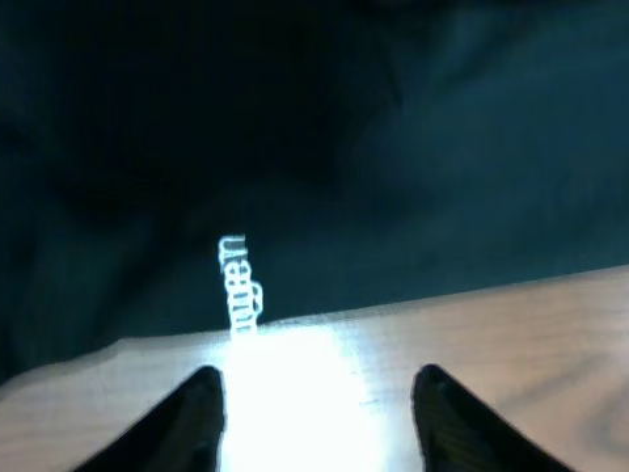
Query: The gripper must shift which way to line up with the compactly black T-shirt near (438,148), left or right? Reply in plain English.
Result: Should be right.
Query: In the gripper's frame, what's the up/down move from the current aim to the compactly black T-shirt? Reply in plain English.
Result: 3 centimetres up relative to the gripper axis.
Query: In gripper-forward terms, how far away is the compactly black T-shirt from the tips? Reply in plain English.
Result: I'd say 8 centimetres.
